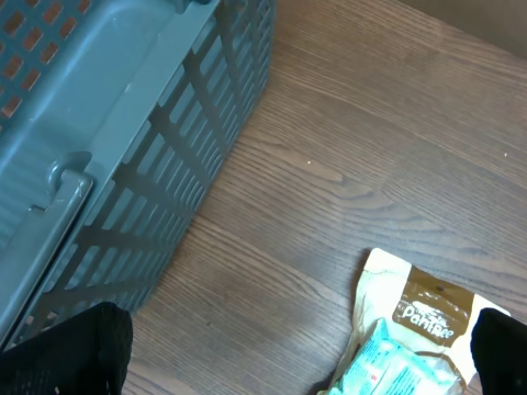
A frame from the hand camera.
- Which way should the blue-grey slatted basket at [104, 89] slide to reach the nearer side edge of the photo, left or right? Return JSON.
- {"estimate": "left"}
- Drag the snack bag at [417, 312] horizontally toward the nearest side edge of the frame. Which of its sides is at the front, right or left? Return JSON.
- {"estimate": "right"}
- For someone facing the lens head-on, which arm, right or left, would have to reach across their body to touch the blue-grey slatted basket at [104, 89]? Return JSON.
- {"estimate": "left"}
